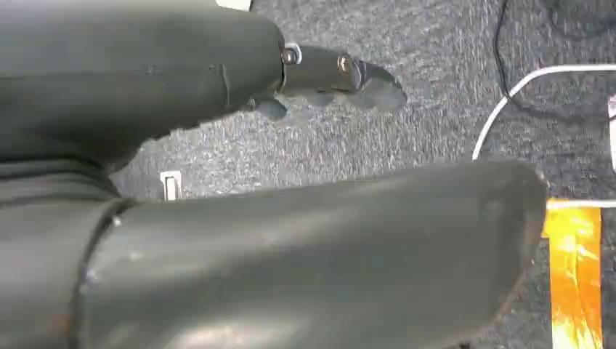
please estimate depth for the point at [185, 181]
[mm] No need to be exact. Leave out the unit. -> 325
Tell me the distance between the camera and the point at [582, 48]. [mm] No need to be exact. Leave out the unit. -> 199
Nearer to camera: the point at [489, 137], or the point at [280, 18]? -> point at [489, 137]
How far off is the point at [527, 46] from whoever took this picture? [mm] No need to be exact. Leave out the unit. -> 209
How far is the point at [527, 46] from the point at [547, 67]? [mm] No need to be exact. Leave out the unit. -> 19
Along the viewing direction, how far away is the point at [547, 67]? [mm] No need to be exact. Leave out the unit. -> 204
